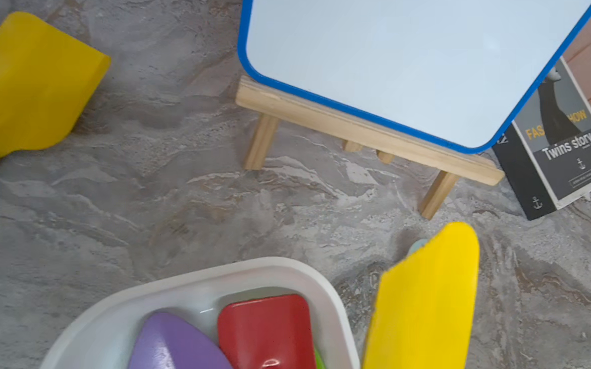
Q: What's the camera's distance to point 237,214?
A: Around 0.30 metres.
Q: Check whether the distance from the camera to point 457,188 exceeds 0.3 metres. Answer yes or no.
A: Yes.
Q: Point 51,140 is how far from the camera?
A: Around 0.28 metres.
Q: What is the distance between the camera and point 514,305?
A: Around 0.32 metres.
